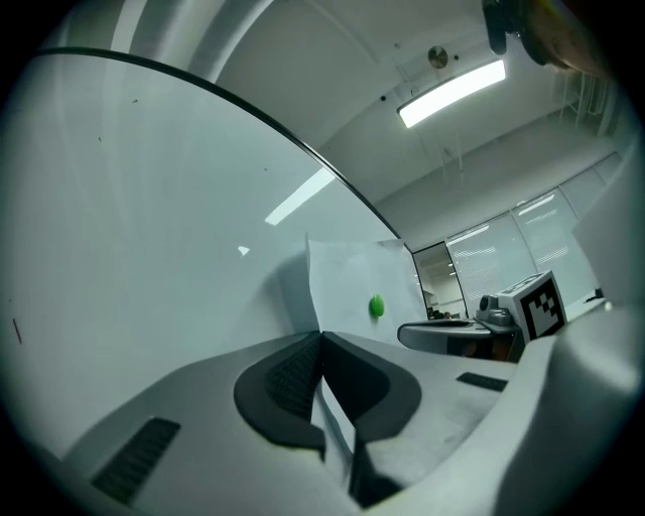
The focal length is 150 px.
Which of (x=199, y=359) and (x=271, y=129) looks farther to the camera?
(x=271, y=129)

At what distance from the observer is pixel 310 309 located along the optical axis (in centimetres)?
11.4

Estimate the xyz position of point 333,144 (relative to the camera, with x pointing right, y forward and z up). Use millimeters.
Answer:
(137, 1684, 1468)

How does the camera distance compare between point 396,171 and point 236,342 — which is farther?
point 396,171

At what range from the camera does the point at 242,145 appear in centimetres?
11.3

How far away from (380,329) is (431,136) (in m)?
2.559

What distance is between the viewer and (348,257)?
0.179m

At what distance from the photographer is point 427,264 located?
9.188 feet

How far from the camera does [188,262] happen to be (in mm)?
64

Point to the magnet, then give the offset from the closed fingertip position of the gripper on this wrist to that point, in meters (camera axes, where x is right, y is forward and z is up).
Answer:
(376, 305), offset (0.060, 0.071, -0.006)

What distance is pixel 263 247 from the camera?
101 millimetres

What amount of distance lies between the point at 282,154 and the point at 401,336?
0.254 meters

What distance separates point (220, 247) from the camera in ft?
0.259

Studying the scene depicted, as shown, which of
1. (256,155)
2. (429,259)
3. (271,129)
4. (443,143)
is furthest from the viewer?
(429,259)

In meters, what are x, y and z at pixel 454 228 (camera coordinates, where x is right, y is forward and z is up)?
(2.046, 1.909, 0.473)

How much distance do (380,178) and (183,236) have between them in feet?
8.980

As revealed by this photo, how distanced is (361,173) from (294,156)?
94.42 inches

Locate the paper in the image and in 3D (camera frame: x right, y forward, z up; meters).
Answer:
[353, 277], at (0.036, 0.174, -0.022)

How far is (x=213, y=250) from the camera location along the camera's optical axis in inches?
2.97
